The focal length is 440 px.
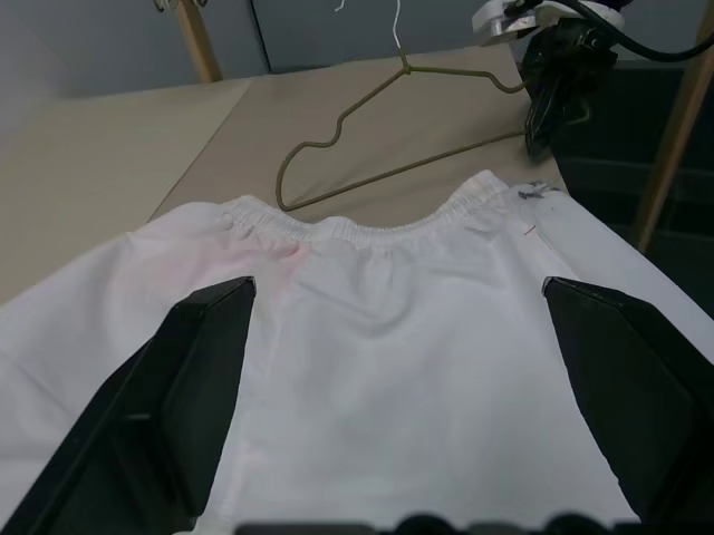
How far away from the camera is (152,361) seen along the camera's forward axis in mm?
67

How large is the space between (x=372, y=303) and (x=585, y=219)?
0.139 m

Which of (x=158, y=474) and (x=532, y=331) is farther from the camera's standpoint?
(x=532, y=331)

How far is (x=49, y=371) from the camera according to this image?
0.841 ft

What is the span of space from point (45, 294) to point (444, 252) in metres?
0.271

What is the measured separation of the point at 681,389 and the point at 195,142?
576 mm

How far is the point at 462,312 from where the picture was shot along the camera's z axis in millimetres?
264

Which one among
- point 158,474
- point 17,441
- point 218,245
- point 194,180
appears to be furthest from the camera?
point 194,180

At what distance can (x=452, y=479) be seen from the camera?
0.197m

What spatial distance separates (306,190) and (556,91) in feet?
0.767

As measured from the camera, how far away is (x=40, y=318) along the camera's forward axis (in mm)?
278

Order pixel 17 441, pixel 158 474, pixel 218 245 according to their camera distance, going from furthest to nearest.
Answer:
pixel 218 245 > pixel 17 441 > pixel 158 474

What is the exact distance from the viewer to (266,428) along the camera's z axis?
0.747ft

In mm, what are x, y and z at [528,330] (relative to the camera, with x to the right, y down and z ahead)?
(99, 36, 249)

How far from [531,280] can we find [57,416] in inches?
11.19

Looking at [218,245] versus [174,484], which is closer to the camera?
[174,484]

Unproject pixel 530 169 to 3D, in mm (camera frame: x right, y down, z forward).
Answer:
(154, -85, 382)

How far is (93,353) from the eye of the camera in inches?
10.80

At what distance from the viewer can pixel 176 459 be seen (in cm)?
6.4

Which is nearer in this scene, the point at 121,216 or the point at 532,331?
the point at 532,331

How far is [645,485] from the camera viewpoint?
0.069 m

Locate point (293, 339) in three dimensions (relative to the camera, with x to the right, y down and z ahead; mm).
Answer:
(-36, 43, 262)

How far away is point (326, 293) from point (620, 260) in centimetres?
17.2
